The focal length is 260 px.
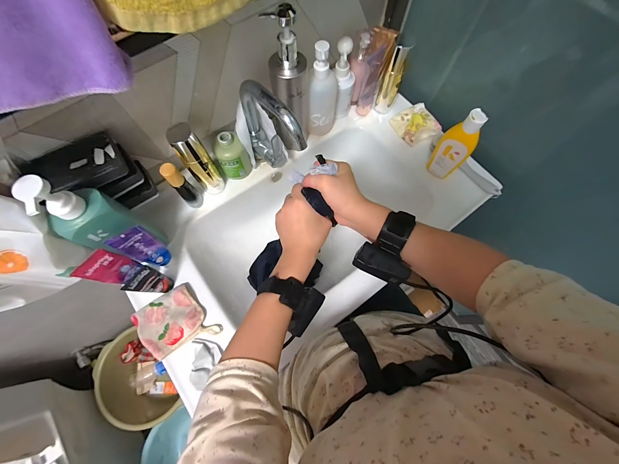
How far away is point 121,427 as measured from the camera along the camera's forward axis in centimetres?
106.8

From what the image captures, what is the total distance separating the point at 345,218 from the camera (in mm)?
371

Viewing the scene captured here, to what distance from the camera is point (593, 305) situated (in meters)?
0.237

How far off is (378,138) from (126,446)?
1475 mm

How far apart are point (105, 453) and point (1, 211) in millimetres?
1124

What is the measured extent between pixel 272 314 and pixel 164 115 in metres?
0.431

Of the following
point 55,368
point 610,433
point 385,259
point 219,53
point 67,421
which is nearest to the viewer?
point 610,433

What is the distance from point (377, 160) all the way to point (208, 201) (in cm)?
45.1

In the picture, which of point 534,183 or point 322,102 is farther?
point 534,183

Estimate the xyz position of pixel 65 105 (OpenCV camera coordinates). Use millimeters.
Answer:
(-348, -182, 377)

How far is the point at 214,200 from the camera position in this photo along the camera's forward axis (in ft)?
2.068

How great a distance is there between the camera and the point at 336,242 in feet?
2.220

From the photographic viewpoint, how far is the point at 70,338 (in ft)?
3.290

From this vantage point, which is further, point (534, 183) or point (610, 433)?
point (534, 183)

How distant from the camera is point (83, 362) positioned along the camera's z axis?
1015 mm

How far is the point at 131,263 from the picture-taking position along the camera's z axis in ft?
1.581

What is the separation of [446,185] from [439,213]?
0.069 meters

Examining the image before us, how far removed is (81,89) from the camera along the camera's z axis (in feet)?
0.857

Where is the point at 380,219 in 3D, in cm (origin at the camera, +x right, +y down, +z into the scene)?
(9.5, -1.7, 35.0)

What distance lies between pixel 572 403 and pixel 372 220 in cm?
24.2

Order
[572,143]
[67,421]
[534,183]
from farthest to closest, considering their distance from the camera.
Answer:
[67,421] → [534,183] → [572,143]

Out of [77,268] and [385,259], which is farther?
[77,268]

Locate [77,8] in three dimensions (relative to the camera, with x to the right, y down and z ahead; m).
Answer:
(-0.184, -0.178, 0.209)
